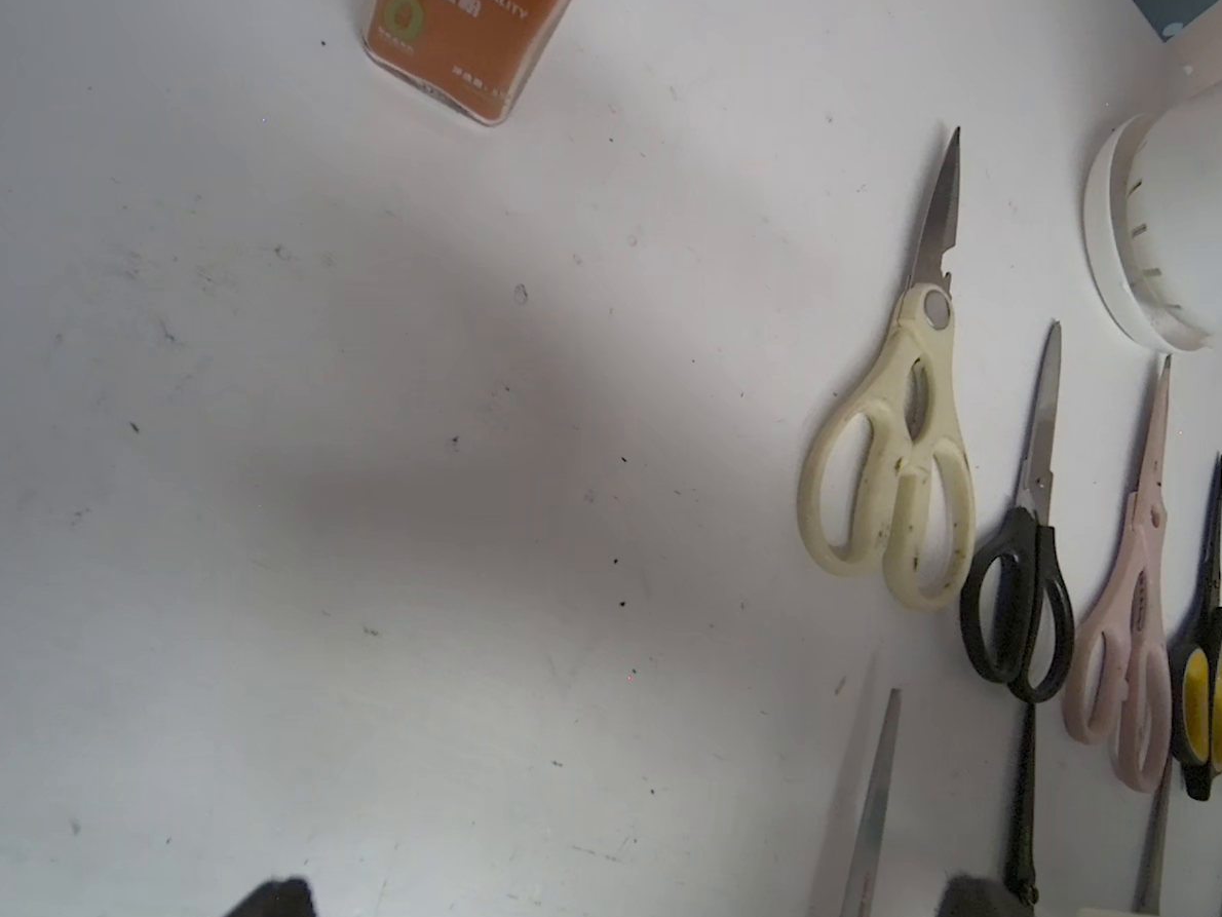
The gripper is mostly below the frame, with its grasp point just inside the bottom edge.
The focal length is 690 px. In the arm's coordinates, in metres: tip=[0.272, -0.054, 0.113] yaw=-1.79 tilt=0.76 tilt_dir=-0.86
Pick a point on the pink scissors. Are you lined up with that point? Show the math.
Pink scissors: pixel (1123, 647)
Going straight down, the gripper lands at: (442, 762)
Offset right in the image ≈ 0.316 m
Offset up in the image ≈ 0.019 m
Image right, in the arm's axes = (cos(yaw), sin(yaw)) = (cos(-1.79), sin(-1.79)) = (-0.217, -0.976)
Image up, in the arm's axes = (-sin(yaw), cos(yaw)) = (0.976, -0.217)
Move = offset right × image right + offset up × image up = 0.316 × (-0.217, -0.976) + 0.019 × (0.976, -0.217) = (-0.050, -0.313) m
Target = tip + move = (0.272, -0.054) + (-0.050, -0.313) = (0.222, -0.367) m
Distance to move = √((-0.050)² + (-0.313)²) = 0.317 m
Lined up (within 0.02 m)? 0.317 ≥ 0.02, so no
